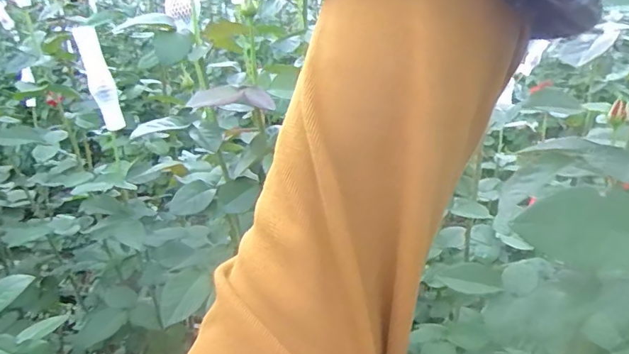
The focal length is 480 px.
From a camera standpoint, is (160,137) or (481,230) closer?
(481,230)

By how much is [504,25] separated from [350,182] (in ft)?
0.247

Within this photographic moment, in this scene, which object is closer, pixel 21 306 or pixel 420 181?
pixel 420 181

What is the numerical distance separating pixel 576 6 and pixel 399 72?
55 mm

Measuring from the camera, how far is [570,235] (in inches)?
8.72

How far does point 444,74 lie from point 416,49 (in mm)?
11

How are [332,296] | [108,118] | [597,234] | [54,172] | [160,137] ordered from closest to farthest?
[332,296] < [597,234] < [108,118] < [54,172] < [160,137]

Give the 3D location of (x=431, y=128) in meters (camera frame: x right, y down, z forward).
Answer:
(0.035, -0.015, 0.149)

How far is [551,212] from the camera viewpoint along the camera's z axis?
229mm

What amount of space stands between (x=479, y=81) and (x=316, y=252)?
0.256 ft

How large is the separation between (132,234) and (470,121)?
1.556ft

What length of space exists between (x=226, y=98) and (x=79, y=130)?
44.1 centimetres

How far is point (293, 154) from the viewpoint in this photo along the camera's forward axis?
0.528 feet

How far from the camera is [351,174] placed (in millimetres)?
151

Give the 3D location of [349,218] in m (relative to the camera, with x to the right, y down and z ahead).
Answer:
(0.011, 0.013, 0.150)

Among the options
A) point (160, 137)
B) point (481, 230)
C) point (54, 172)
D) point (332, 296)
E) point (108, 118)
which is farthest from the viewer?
point (160, 137)

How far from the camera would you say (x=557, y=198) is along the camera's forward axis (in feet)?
0.762

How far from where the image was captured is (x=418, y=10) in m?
0.147

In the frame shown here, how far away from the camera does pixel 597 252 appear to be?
216 millimetres

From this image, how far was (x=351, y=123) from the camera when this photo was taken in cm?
15.2

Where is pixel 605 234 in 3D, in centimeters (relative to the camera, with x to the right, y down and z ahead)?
(13.1, 2.6, 22.0)

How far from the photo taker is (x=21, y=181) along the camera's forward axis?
0.752 metres

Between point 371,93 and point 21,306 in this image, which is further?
point 21,306
